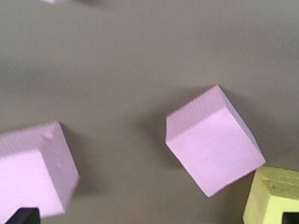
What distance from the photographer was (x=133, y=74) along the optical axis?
15.28 inches

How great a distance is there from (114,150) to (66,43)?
115 mm

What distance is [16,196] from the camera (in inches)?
14.47

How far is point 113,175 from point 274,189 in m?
0.160

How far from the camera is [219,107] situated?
0.333 metres

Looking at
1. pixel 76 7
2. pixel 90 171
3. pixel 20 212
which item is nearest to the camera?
pixel 20 212

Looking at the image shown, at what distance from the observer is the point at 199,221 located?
17.29 inches

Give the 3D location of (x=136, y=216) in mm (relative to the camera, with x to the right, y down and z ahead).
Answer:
(-12, 108, 441)

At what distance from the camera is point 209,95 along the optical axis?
0.373 metres

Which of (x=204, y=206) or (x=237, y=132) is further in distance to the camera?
(x=204, y=206)

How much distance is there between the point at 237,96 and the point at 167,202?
0.437ft

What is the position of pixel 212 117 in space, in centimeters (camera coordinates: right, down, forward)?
(5.1, 0.4, 33.1)

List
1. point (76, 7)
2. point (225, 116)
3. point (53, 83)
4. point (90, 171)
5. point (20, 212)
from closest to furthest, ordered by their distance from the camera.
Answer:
point (20, 212) < point (225, 116) < point (76, 7) < point (53, 83) < point (90, 171)

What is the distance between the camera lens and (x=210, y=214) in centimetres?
43.6

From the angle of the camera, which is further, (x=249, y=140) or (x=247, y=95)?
(x=247, y=95)

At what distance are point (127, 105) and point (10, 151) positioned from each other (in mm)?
111

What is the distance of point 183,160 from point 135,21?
0.431 ft

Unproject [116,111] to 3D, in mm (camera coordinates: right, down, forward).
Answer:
(-31, -1, 402)

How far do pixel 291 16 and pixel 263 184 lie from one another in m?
0.157

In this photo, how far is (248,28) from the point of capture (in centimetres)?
36.6

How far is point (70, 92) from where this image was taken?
0.398 m

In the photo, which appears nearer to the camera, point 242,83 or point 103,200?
point 242,83

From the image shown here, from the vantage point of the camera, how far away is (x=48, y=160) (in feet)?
1.194
